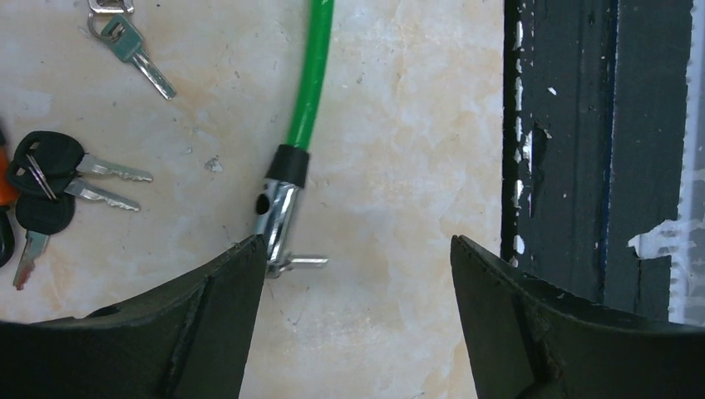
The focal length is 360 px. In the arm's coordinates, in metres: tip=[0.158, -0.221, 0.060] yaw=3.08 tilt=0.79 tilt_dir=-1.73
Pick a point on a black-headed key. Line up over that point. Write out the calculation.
Black-headed key: pixel (57, 151)
Where the gripper would land: (348, 225)
Error right in the picture ≈ -0.138 m
Error up in the picture ≈ 0.040 m
Picture right, in the arm's axes = (cos(yaw), sin(yaw)) = (cos(3.08), sin(3.08)) = (-0.998, 0.062)
Picture up, in the arm's axes = (-sin(yaw), cos(yaw)) = (-0.062, -0.998)
Move = error right × picture right + error up × picture up = -0.138 × (-0.998, 0.062) + 0.040 × (-0.062, -0.998) = (0.135, -0.048) m
New position = tip + move = (0.158, -0.221) + (0.135, -0.048) = (0.293, -0.269) m
Distance to move = √(0.135² + (-0.048)²) = 0.143 m
Lined up before moving (within 0.02 m)? 0.143 ≥ 0.02, so no
